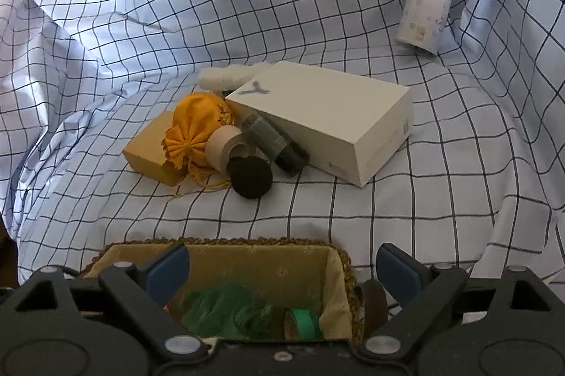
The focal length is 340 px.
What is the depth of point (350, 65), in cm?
46.1
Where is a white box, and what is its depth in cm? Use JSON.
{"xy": [351, 122], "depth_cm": 27.8}
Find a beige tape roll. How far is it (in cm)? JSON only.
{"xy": [226, 142], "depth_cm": 32.4}
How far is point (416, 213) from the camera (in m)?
0.262
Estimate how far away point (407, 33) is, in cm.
40.7
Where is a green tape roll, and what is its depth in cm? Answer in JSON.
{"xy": [300, 321], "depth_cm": 23.8}
